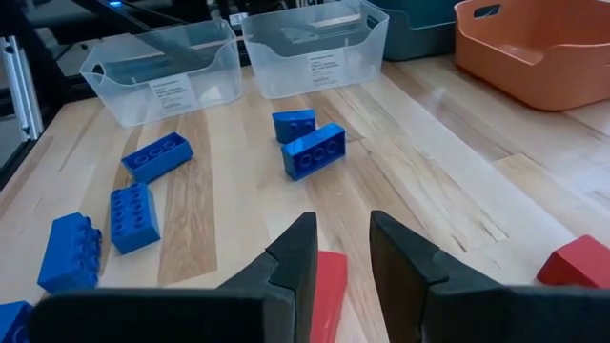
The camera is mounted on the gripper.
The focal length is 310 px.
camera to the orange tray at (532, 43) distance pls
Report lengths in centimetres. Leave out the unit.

46

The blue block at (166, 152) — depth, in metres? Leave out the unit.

0.32

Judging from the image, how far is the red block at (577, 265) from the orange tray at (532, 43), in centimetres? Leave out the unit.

42

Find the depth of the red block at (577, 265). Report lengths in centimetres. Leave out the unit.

18

